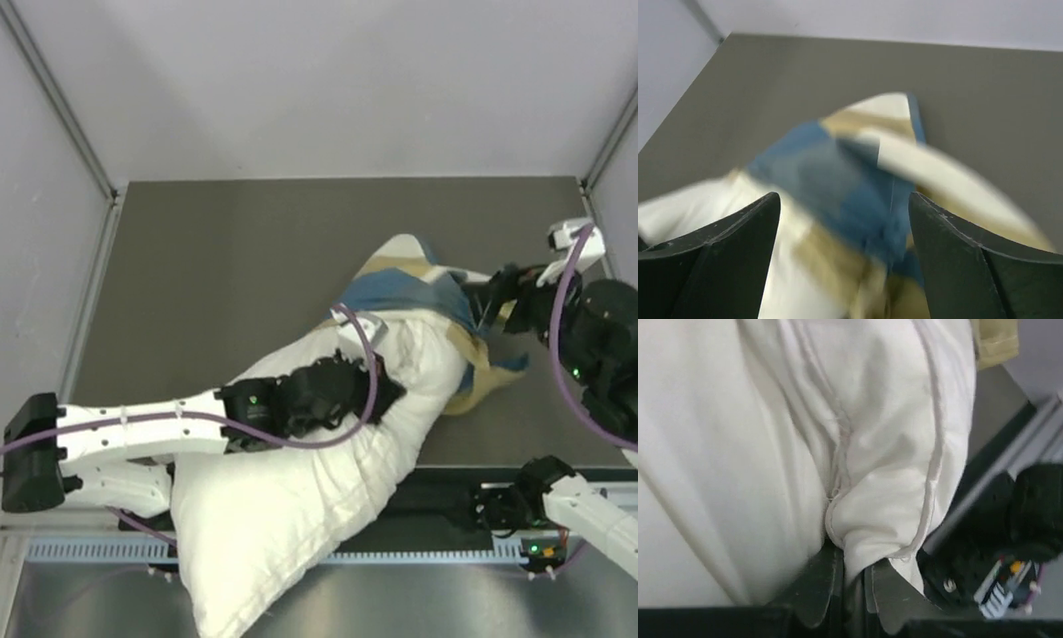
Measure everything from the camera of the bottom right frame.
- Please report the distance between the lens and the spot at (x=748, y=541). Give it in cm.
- Approximately 13.0 centimetres.
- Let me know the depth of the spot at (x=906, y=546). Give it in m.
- Approximately 0.113 metres.
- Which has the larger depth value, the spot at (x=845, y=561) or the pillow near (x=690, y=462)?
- The pillow near (x=690, y=462).
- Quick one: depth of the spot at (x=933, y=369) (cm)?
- Approximately 12.7 centimetres.
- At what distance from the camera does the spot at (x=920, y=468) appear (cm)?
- Approximately 12.2 centimetres.
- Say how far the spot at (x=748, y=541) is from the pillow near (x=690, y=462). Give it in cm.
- Approximately 3.7 centimetres.
